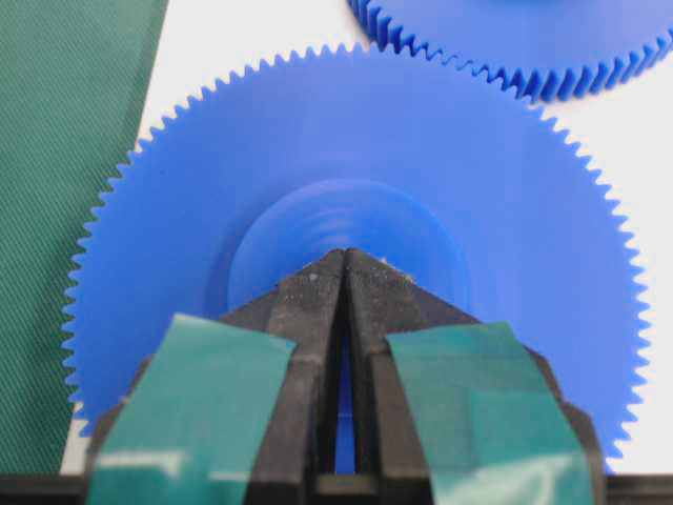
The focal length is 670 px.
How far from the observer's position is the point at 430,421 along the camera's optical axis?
0.07 meters

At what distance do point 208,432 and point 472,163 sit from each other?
10.6cm

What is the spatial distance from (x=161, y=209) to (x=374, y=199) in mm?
50

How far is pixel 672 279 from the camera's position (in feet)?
0.52

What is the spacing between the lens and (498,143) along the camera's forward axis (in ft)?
0.51

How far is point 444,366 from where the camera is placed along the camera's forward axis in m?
0.08

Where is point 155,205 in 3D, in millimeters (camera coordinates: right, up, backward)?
(-39, 10, -156)

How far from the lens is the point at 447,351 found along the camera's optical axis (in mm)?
84

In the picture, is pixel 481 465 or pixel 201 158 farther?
pixel 201 158

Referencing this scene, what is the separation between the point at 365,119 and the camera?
0.16 meters

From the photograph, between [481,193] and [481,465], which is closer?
[481,465]

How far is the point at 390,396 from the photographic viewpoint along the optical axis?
0.08 m

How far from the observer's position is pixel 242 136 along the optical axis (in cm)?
15.7

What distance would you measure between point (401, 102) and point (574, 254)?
0.05 m

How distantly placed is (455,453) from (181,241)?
10.2cm

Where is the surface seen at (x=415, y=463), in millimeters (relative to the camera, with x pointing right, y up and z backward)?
(9, -21, -65)

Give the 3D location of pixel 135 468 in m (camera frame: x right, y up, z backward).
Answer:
(-0.018, -0.021, -0.063)

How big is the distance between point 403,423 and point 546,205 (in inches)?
3.81

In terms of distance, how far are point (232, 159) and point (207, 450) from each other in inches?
3.95

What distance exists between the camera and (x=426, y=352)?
84 mm

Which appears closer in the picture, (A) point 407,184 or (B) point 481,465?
(B) point 481,465
